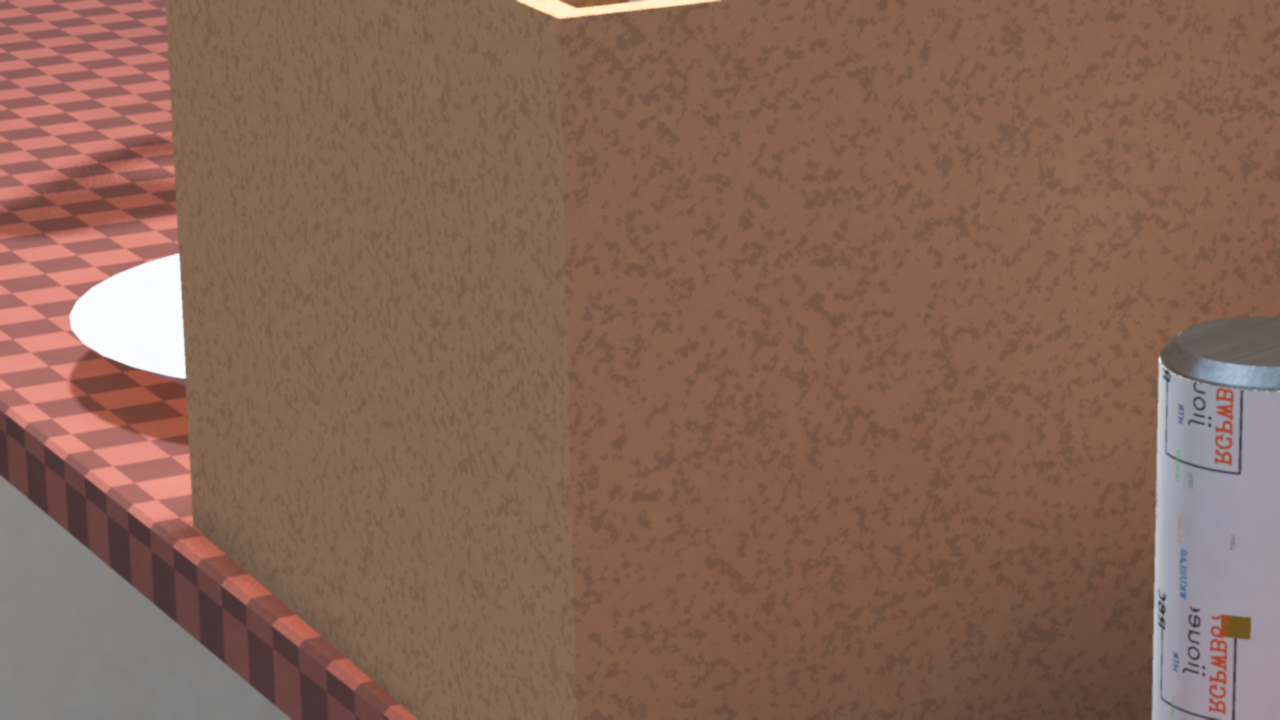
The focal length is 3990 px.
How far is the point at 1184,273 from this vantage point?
3.484ft

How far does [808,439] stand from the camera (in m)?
1.024

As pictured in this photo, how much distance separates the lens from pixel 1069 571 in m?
1.070

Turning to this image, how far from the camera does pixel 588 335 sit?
98.9 centimetres

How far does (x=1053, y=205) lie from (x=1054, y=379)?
0.047 meters

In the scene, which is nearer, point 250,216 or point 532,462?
point 532,462

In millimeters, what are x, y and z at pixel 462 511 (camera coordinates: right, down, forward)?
(-48, 41, 1068)

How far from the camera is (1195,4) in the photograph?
1.042m

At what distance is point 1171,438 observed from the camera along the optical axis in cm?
98.9

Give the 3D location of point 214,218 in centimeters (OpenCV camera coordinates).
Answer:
(-13.1, -4.3, 122.4)

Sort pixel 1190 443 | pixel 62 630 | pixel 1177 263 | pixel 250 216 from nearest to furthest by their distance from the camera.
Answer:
pixel 1190 443 < pixel 1177 263 < pixel 250 216 < pixel 62 630

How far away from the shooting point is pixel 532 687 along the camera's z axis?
1.040 meters

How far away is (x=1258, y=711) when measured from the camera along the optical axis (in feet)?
3.256

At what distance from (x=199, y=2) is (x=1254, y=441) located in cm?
39.0

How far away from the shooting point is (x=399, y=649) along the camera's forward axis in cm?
112.7

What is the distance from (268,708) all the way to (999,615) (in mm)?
1522

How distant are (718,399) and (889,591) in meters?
0.078

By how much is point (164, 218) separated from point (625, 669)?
0.696 m

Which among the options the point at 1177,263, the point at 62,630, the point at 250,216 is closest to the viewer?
the point at 1177,263

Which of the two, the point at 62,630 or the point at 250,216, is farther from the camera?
the point at 62,630

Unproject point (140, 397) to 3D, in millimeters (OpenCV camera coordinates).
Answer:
(-178, 13, 1425)

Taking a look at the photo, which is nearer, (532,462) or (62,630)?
(532,462)

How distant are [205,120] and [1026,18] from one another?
0.305 metres
